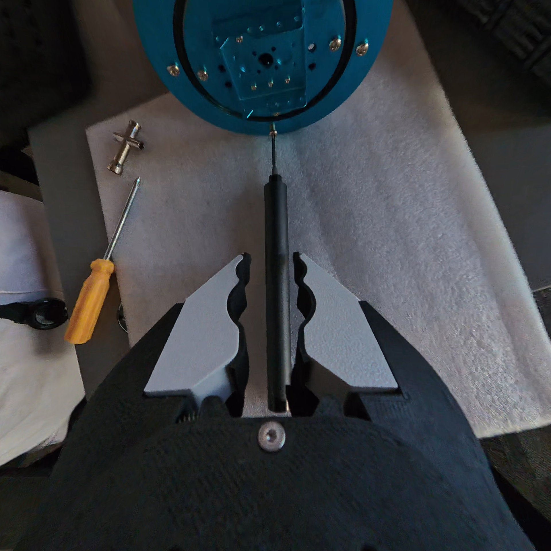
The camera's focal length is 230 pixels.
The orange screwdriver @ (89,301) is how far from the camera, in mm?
184 mm.
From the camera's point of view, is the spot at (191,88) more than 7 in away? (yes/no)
no
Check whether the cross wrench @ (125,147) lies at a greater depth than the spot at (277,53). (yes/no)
yes
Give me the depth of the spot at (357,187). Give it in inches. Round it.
It's about 7 in away.
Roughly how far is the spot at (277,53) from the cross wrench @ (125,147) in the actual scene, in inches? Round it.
About 6 in, straight-line.
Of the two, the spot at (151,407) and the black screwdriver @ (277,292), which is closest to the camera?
The spot at (151,407) is closest.
